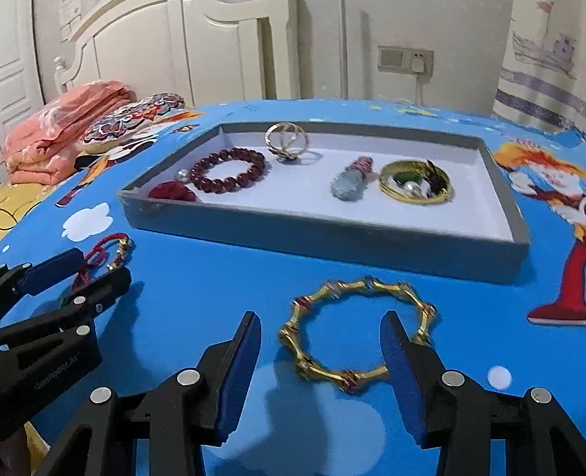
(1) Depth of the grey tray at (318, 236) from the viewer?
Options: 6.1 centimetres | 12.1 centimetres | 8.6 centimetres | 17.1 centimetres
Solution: 17.1 centimetres
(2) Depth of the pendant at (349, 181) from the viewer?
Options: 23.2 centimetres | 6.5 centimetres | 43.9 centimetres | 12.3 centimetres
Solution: 23.2 centimetres
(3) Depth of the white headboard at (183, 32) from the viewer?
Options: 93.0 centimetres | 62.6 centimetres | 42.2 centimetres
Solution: 93.0 centimetres
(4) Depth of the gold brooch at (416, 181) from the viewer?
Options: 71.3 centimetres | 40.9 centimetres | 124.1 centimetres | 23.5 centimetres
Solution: 23.5 centimetres
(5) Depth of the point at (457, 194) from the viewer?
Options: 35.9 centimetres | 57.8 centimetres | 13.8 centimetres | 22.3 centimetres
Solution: 22.3 centimetres
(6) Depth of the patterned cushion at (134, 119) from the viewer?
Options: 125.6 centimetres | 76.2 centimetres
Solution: 76.2 centimetres
